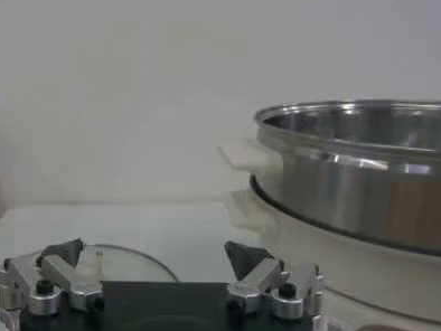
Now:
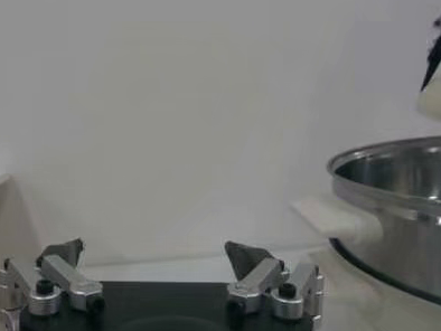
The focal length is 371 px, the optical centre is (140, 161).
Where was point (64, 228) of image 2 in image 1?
[20, 166]
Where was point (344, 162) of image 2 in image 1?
[273, 115]
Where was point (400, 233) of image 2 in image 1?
[301, 169]
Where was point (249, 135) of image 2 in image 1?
[204, 90]
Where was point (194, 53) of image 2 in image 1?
[159, 3]
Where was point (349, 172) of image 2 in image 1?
[277, 123]
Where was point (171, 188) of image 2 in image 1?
[127, 135]
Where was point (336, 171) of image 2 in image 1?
[264, 121]
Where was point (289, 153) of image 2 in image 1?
[240, 110]
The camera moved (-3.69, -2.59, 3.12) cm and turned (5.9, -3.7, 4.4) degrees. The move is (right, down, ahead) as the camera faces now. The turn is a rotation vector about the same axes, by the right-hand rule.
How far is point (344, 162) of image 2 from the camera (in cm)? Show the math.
Match in image 1: (273, 115)
Lens distortion: small
Corrected for the turn = (273, 115) rotated by (-5.9, 3.7, -4.4) degrees = (297, 142)
Shift in x = 297 - 344 = -47 px
Pixels from centre = 297 - 140 = 157 px
Depth = (focal length * move right - pixels from centre * move ahead) / shift = (371 * (-3.69) - 157 * 3.12) / (-47) = (-1368.99 - 489.84) / (-47) = -1858.83 / (-47) = 39.5 cm
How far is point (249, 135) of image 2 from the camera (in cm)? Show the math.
Match in image 1: (204, 90)
Lens distortion: small
Corrected for the turn = (204, 90) rotated by (-5.9, 3.7, -4.4) degrees = (224, 123)
Shift in x = 224 - 249 = -25 px
Pixels from centre = 224 - 140 = 84 px
Depth = (focal length * move right - pixels from centre * move ahead) / shift = (371 * (-3.69) - 84 * 3.12) / (-25) = (-1368.99 - 262.08) / (-25) = -1631.07 / (-25) = 65.2 cm
